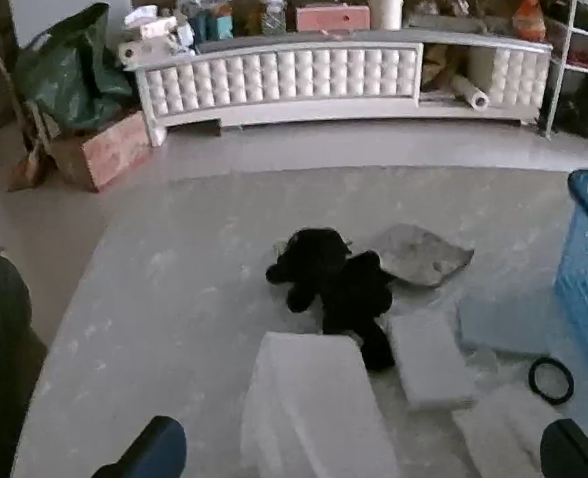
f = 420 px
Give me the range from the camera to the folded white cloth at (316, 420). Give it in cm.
27.2 centimetres

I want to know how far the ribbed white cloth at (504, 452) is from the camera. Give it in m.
0.261 metres

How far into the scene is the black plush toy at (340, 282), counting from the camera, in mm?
359 millimetres

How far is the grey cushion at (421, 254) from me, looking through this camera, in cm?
44.0 centimetres

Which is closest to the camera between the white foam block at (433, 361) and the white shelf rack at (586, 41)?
The white foam block

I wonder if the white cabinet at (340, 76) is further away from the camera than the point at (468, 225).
Yes

